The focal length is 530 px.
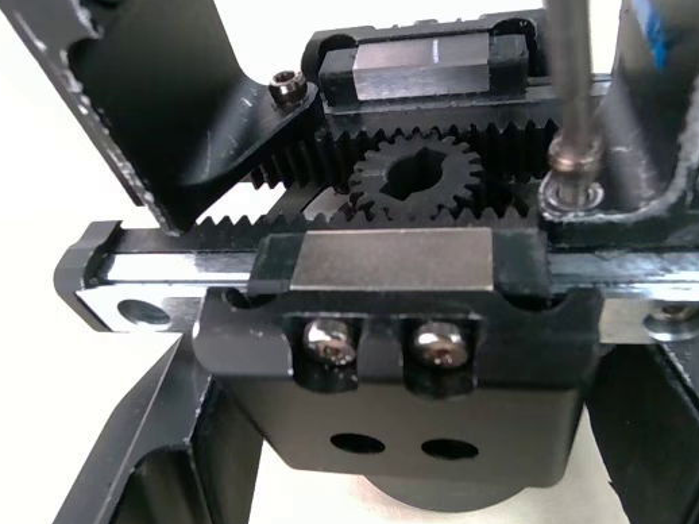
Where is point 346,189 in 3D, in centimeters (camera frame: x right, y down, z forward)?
(0.0, -1.0, 7.8)

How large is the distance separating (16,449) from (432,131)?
0.366 feet

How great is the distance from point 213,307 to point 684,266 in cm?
4.9

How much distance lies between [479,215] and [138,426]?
0.055 metres

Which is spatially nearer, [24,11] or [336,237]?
[24,11]

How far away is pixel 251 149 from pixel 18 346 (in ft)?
0.349

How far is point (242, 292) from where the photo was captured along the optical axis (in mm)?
65

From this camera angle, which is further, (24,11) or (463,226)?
(463,226)

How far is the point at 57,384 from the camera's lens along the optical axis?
0.127 meters

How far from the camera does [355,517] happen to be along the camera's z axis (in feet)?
0.310

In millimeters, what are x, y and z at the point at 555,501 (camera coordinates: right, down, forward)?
(34, 39, 85)

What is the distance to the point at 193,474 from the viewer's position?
2.66 inches

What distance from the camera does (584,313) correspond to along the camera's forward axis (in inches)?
2.10

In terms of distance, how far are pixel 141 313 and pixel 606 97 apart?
0.060 meters

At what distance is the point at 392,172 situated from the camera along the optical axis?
2.94 inches

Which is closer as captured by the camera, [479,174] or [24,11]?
[24,11]

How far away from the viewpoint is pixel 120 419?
0.069m

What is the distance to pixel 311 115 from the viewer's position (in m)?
0.073

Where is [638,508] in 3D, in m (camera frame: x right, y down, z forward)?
(0.046, 0.039, 0.081)

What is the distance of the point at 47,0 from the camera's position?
0.041 metres

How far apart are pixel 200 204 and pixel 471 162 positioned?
3.8cm
